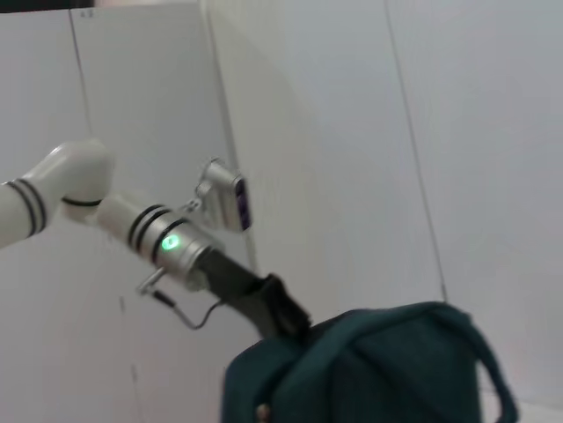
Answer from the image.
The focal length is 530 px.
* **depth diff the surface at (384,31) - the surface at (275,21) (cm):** -34.3
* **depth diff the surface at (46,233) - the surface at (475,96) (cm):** 79.1
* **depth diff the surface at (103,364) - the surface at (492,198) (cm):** 81.1
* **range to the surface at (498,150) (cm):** 63.9
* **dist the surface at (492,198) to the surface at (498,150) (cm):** 6.1
